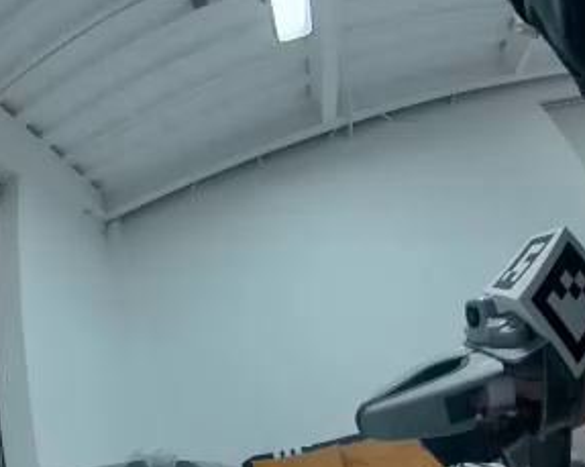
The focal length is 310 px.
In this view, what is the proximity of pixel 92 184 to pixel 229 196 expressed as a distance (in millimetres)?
1002

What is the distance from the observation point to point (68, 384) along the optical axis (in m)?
1.02

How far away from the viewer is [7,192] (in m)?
1.20

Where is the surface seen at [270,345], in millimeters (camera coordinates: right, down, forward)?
(-103, 643, 1749)

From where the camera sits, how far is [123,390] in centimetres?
144.3

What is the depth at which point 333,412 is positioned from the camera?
1581 mm

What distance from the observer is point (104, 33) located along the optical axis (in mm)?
1291

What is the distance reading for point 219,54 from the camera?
65.44 inches

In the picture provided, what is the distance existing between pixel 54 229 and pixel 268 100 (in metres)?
1.52

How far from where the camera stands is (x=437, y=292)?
6.181ft

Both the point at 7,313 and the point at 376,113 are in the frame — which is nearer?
the point at 7,313

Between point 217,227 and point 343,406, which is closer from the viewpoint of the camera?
point 343,406

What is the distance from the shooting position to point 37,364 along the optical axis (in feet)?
2.90

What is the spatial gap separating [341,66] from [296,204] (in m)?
0.90

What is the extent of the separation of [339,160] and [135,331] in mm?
1844

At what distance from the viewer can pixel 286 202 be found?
2195 mm

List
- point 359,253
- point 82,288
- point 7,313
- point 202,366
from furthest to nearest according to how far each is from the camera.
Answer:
point 359,253 → point 202,366 → point 82,288 → point 7,313

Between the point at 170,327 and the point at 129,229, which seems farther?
the point at 129,229

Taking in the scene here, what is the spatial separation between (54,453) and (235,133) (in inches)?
84.56

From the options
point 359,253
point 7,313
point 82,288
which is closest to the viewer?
point 7,313

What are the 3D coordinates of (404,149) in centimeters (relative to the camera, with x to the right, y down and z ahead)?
(79.1, -58.6, 233.8)

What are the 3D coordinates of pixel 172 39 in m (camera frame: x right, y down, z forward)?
(-0.525, -1.044, 1.488)

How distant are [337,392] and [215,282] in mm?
993
